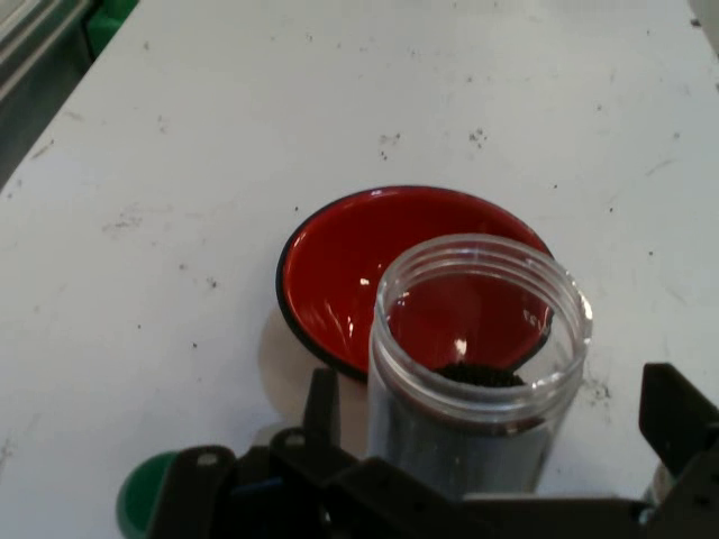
> How far does point (52, 56) lie from the point of view of this shot in millimetres?
approximately 835mm
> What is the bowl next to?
The bowl is just behind a clear, open jar on the white table.
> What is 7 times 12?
84
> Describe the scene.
A glossy red bowl with a dark rim sits on a scuffed white surface, with a clear open jar in front of it. Something dark is inside the jar. Black gripper parts reach in from the bottom, near a round green object.
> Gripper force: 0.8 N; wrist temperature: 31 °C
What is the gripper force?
0.8 N
> Next: depth of point (697, 21) minus depth of point (351, 428). (in millimetres)
approximately 345mm
> Could you tell me how far apart the empty red bowl at pixel (371, 259) and point (91, 157) really are in millimetres?
approximately 262mm
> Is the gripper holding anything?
No, its jaws look open around a clear jar, and it doesn't appear to be gripping it.
> If you measured from the camera, how much farther would point (91, 157) be than point (24, 361) in millimetres?
approximately 142mm
